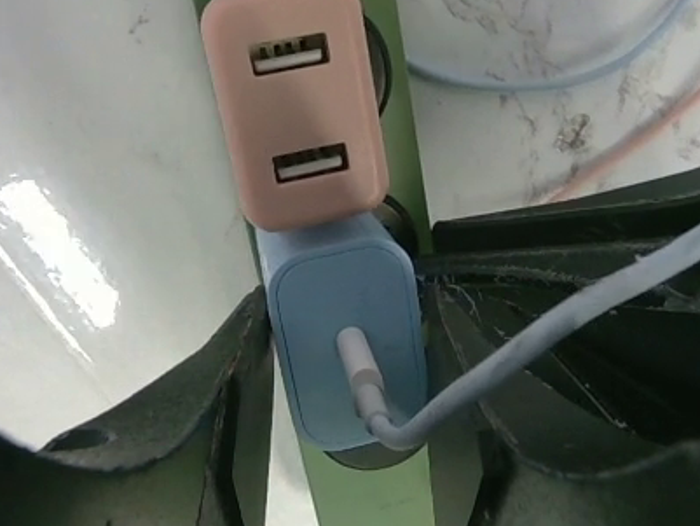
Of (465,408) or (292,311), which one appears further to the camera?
(292,311)

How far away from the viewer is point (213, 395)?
0.090 metres

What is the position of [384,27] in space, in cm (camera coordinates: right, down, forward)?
(0.8, -5.3, 15.1)

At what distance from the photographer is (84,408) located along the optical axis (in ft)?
0.659

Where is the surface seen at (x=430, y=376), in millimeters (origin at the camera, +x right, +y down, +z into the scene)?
(16, 22, 138)

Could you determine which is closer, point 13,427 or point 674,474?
point 674,474

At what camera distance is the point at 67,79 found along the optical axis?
0.173 m

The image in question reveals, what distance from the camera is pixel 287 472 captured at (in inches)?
8.76

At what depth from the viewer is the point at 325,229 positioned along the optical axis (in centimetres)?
12.8

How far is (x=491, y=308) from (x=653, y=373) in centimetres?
3.5

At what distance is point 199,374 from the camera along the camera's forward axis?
0.098m

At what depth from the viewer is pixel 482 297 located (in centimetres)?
14.8

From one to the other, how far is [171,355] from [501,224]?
0.104 meters

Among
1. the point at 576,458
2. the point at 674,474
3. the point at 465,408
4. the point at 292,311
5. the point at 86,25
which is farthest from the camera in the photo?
the point at 86,25

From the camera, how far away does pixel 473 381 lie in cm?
9.5

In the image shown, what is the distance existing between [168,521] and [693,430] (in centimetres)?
10.0

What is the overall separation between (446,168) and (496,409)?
12.6 cm

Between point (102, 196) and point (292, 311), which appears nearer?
point (292, 311)

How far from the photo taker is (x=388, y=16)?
0.150 m

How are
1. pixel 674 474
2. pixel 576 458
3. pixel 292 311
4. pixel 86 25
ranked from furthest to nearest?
pixel 86 25 > pixel 292 311 > pixel 576 458 > pixel 674 474

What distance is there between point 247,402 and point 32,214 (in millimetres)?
110

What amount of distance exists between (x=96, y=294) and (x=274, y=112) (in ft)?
0.324

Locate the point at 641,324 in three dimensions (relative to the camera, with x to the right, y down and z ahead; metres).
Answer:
(0.053, 0.011, 0.124)
